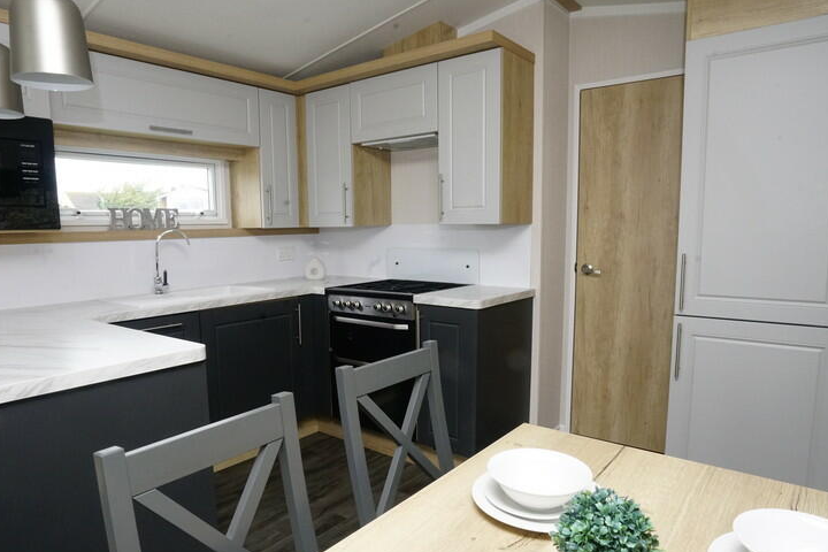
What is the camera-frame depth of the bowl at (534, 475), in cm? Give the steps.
Edge pixels: (486, 475), (593, 475)
True span across the line of sight ≈ 18.3 cm
Apparent span = 593 - 486 = 107 px
Focal length ≈ 520 px
Distance = focal length · true span / apparent span = 520 · 18.3 / 107 = 88.9 cm
